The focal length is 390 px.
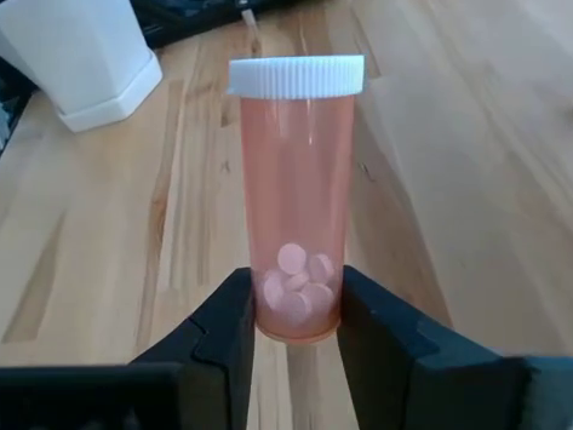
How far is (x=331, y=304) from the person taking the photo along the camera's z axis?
0.092 meters

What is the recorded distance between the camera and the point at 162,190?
32.0 cm

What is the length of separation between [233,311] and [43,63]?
0.364 meters

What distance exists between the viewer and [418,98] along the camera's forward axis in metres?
0.307

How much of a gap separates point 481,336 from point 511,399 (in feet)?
0.594

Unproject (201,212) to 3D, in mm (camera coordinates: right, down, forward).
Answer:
(-65, -2, 296)

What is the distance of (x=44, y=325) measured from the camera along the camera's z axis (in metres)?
0.270

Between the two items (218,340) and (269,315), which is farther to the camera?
(269,315)

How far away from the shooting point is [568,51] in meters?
0.296

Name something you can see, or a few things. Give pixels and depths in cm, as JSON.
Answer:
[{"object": "pink medicine bottle", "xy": [296, 204], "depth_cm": 8.2}]

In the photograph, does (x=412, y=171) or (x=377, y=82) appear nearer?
(x=412, y=171)

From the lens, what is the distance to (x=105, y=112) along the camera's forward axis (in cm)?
38.8

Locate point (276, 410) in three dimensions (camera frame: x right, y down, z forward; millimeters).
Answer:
(-5, 101, 203)

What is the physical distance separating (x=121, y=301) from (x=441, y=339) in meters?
0.247

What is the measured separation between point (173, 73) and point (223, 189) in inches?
7.85

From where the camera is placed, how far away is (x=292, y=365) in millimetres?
214

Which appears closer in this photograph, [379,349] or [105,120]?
[379,349]

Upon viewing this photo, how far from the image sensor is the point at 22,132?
443 mm
